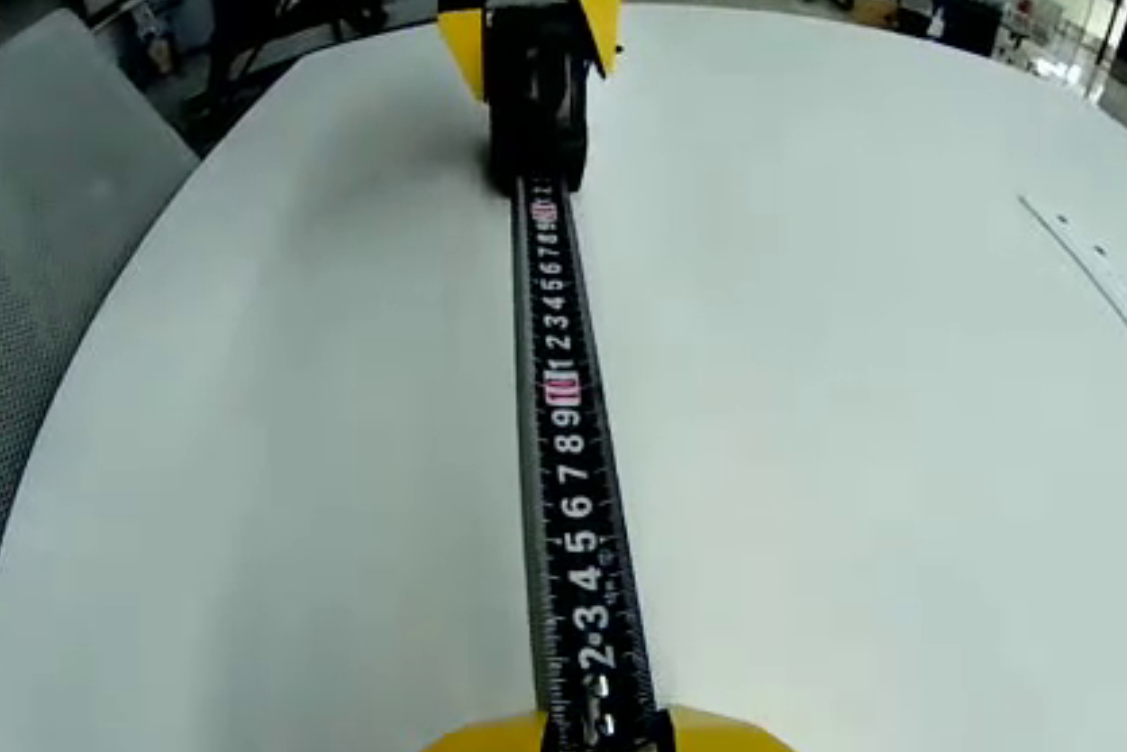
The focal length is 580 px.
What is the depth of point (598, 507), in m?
0.147
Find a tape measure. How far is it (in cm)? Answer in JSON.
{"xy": [587, 631], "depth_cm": 12.6}
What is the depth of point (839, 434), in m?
0.177
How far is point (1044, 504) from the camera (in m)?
0.159
